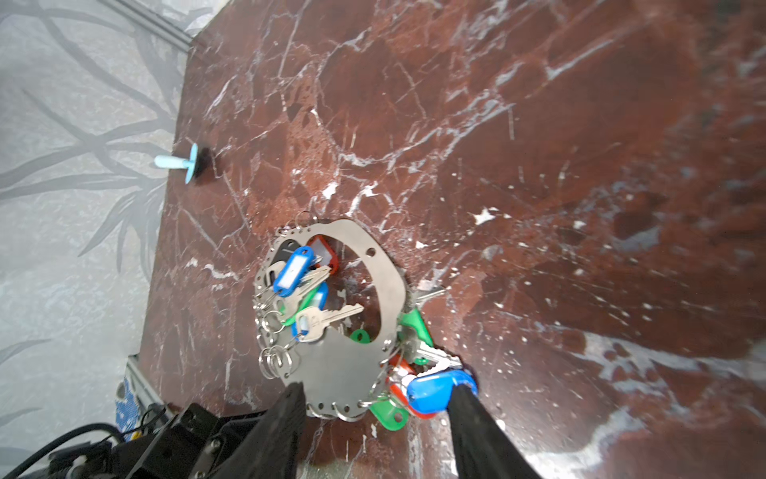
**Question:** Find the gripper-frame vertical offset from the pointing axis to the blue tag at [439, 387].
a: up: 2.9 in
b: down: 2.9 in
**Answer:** b

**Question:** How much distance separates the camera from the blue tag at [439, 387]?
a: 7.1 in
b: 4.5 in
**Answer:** a

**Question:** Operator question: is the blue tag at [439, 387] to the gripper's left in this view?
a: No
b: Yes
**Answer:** a

